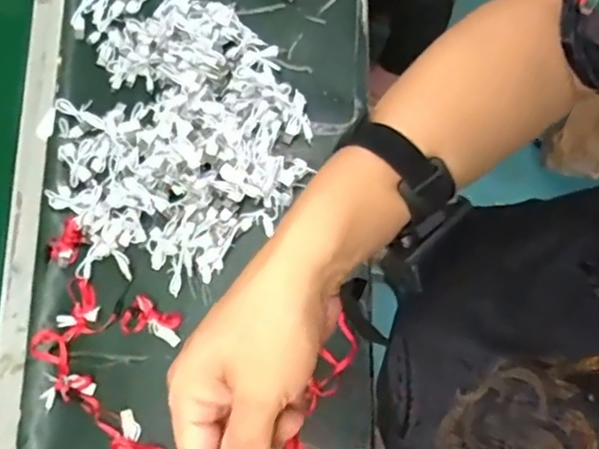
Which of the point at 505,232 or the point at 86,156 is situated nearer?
the point at 505,232

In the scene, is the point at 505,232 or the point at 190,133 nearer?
the point at 505,232

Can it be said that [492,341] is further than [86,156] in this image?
No

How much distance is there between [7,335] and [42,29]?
1.306 ft

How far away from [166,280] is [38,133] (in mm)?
251

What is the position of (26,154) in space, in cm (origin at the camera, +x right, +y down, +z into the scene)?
(-34.7, -9.0, 76.4)

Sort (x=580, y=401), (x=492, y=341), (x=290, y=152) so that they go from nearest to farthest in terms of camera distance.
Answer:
(x=580, y=401) < (x=492, y=341) < (x=290, y=152)

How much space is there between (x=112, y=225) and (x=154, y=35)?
0.25m

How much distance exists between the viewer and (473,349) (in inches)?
14.61

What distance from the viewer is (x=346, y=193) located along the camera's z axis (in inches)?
12.89

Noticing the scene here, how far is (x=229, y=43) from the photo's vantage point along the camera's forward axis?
30.04 inches

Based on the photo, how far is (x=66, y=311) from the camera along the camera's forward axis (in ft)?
2.40

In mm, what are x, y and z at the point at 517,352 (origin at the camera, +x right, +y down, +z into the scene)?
(118, 69, 341)

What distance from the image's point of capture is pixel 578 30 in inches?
13.34

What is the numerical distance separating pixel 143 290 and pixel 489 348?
1.603ft

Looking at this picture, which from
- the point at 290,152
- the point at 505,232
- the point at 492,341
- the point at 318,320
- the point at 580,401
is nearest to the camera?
the point at 580,401

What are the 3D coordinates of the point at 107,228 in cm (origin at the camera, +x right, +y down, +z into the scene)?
(-23.4, 0.3, 74.0)

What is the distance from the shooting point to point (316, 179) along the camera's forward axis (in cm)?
34.7

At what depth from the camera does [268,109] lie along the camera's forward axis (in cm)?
74.7

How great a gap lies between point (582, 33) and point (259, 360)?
0.25 metres

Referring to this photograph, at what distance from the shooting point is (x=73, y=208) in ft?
2.46

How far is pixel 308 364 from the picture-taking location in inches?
12.53

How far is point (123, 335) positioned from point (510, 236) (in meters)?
0.50
